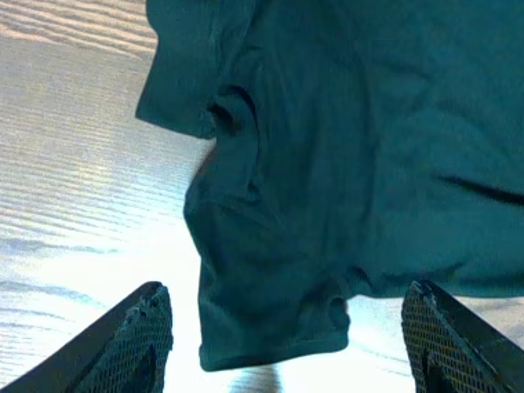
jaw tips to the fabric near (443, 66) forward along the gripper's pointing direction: 14.8 inches
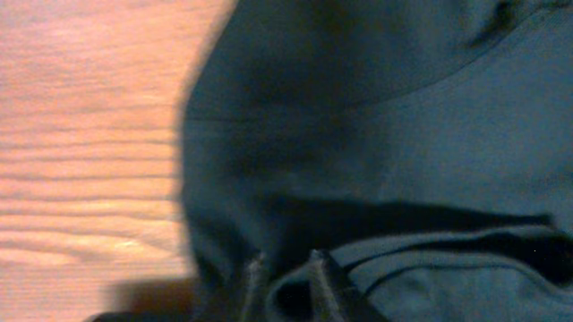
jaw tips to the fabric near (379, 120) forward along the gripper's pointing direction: 3.2 inches
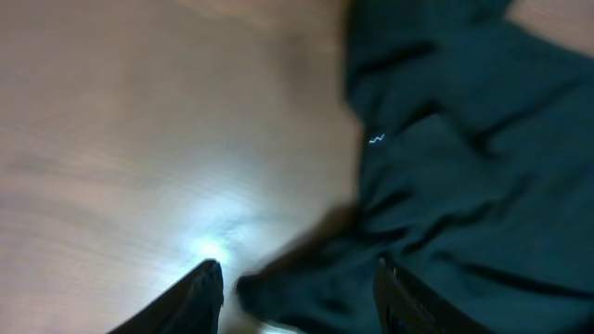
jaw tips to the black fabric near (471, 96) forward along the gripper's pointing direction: 10.5 inches
